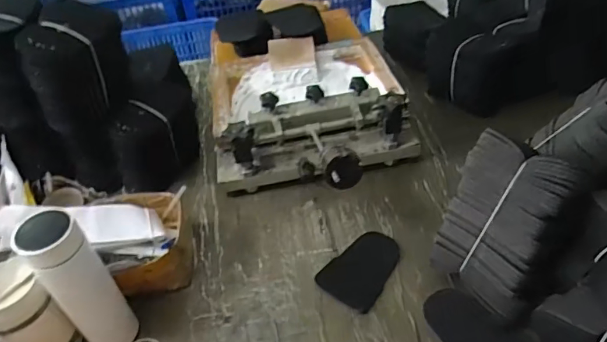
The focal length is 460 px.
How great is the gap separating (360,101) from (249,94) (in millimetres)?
250

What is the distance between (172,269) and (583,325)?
52.6 cm

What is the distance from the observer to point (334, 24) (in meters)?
1.11

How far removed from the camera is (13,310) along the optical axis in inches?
20.86

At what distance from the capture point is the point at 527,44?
823 mm

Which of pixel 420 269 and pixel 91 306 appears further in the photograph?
pixel 420 269

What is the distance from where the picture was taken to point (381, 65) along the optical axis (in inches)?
35.47

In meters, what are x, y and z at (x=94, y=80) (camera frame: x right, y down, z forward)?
(-0.326, -0.141, 0.713)

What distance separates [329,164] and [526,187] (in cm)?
24.3

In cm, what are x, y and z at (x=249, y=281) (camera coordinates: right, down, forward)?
(-8.1, 16.6, 68.9)

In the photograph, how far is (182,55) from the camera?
177.4 centimetres

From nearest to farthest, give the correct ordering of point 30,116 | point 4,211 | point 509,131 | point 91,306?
point 91,306 → point 4,211 → point 30,116 → point 509,131

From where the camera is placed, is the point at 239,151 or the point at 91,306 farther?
the point at 239,151

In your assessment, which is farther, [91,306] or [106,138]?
[106,138]

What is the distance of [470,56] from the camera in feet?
2.72

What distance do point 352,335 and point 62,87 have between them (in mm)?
558

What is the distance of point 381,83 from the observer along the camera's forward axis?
34.42 inches

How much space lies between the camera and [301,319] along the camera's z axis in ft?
2.10

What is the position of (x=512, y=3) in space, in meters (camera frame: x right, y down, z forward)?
(0.389, -0.310, 0.847)

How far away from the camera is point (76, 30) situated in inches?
26.33

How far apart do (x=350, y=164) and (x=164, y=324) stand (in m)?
0.35

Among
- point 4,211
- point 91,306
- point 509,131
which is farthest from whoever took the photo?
point 509,131

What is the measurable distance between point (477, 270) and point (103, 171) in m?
0.65
